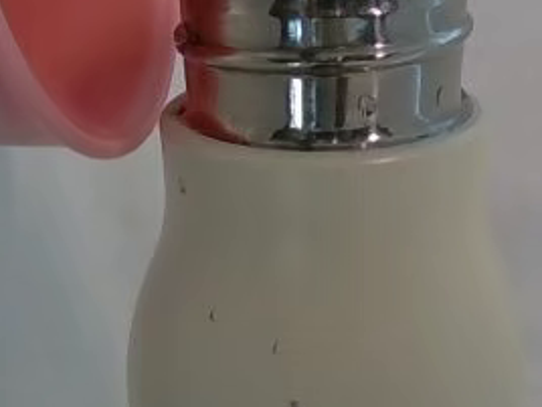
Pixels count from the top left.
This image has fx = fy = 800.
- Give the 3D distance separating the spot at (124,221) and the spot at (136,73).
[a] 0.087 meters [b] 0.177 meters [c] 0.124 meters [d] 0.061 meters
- b
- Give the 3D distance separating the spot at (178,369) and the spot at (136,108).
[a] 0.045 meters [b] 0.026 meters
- a
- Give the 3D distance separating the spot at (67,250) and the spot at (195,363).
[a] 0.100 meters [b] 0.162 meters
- b
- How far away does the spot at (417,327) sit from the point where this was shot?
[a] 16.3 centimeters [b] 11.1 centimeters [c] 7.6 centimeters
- b
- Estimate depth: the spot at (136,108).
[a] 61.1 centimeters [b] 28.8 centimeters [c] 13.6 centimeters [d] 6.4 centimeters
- c
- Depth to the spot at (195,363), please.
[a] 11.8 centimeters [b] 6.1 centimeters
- a
